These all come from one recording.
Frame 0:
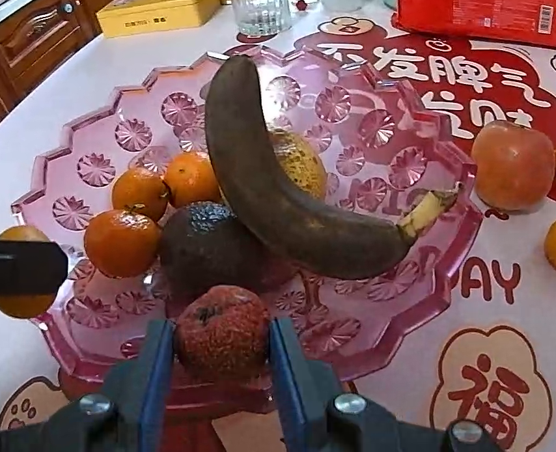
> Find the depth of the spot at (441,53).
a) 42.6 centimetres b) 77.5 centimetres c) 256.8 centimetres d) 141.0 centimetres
a
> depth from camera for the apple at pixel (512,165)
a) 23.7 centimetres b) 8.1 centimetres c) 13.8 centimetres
a
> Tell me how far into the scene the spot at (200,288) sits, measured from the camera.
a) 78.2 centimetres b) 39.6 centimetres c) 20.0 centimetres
c
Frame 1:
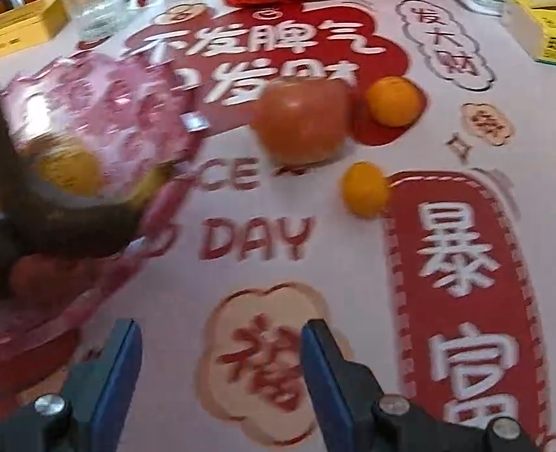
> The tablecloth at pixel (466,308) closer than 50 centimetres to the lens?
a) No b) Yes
b
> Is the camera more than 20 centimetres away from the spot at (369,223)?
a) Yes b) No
a
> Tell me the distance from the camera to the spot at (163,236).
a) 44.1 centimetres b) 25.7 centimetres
b
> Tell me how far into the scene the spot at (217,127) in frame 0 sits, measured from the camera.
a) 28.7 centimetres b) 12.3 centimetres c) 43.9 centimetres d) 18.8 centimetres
d
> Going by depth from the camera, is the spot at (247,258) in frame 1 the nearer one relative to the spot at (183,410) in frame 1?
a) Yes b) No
b
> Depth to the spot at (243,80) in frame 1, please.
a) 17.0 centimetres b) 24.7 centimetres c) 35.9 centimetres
c
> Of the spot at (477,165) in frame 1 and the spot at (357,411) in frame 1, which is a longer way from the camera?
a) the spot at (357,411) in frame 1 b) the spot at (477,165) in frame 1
b
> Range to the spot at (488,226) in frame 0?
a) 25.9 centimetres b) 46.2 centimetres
a
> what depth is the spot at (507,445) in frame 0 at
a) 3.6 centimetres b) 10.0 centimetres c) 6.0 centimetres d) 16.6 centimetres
d
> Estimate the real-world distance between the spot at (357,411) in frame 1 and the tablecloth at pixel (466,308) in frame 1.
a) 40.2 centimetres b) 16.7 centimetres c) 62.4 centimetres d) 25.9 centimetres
b
